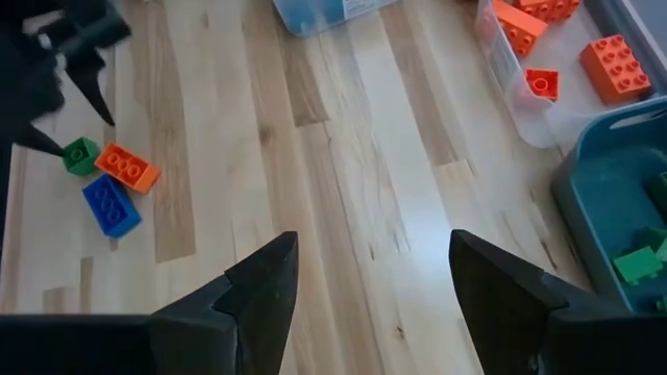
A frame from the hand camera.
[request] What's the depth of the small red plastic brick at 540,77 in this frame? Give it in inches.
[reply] 13.7in
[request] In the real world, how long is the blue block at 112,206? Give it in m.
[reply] 0.070m
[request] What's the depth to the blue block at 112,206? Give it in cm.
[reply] 36.1cm
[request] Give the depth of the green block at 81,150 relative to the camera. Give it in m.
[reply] 0.396m
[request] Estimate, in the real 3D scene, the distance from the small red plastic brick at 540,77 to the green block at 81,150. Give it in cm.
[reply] 52.0cm
